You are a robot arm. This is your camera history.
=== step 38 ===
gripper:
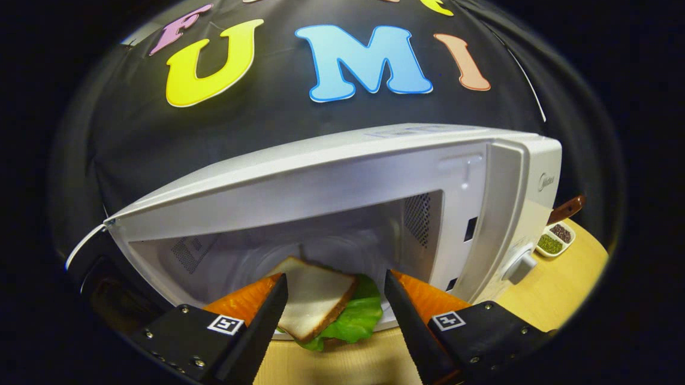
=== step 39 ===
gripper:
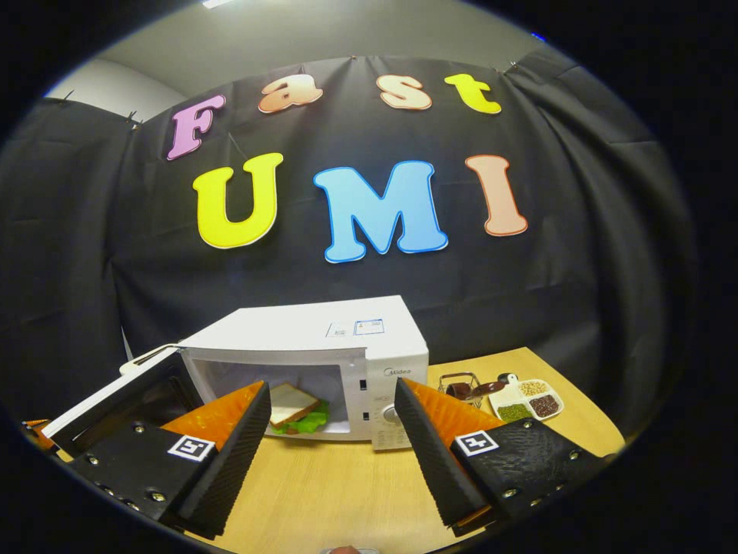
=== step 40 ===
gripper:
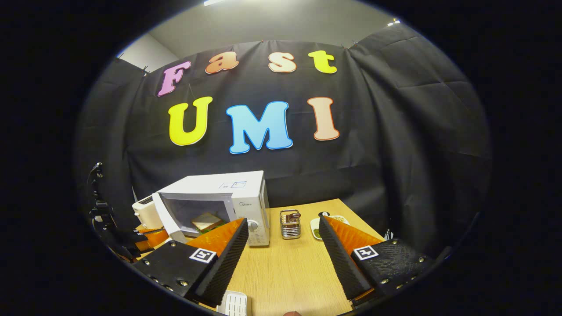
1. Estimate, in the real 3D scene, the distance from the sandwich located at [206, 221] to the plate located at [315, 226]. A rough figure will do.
42 centimetres
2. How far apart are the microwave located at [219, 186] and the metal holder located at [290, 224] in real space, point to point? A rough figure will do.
28 centimetres
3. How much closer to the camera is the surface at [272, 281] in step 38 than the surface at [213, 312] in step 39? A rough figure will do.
54 centimetres
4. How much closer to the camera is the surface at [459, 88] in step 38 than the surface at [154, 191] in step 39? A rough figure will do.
17 centimetres
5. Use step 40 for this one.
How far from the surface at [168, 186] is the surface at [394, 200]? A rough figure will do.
116 centimetres
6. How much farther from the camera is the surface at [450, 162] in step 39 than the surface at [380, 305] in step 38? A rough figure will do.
48 centimetres
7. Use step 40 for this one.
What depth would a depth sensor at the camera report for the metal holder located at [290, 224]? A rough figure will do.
43 centimetres
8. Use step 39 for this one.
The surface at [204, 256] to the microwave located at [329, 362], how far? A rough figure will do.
61 centimetres
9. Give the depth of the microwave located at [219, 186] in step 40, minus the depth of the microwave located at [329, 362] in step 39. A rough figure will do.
14 centimetres
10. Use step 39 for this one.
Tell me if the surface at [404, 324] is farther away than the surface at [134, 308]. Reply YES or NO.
NO
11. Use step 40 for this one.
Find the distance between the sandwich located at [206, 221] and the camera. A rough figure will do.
45 centimetres
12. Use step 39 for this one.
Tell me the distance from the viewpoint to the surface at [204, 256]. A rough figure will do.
65 centimetres
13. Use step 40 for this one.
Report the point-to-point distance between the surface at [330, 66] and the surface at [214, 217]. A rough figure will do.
123 centimetres
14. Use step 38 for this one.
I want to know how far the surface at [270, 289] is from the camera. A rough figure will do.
11 centimetres
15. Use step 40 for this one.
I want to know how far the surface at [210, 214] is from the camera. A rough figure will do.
50 centimetres
